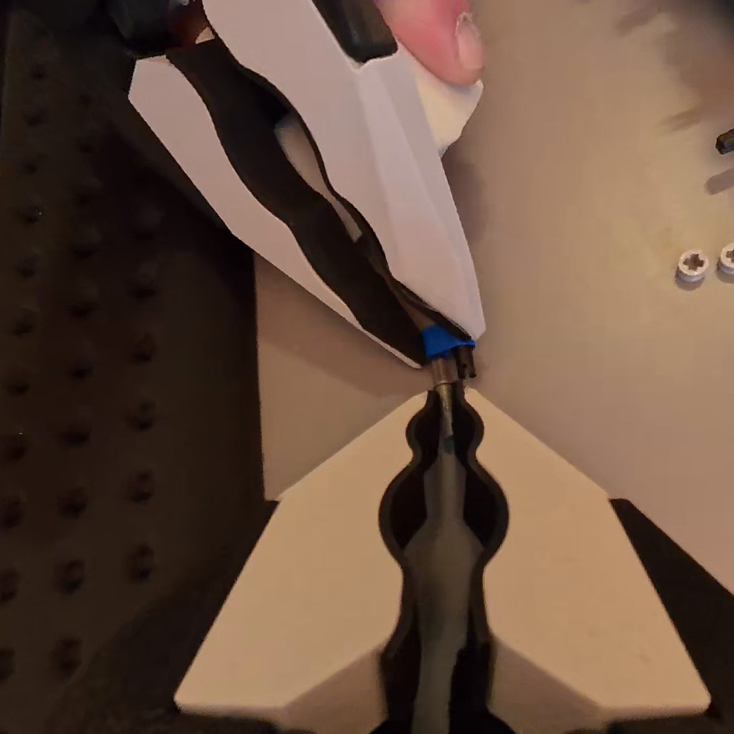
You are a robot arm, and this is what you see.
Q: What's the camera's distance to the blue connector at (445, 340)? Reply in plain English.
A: 0.153 m.
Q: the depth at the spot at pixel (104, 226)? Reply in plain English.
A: Somewhere near 0.211 m.
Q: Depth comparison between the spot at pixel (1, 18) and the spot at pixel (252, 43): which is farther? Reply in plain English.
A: The spot at pixel (1, 18) is farther.
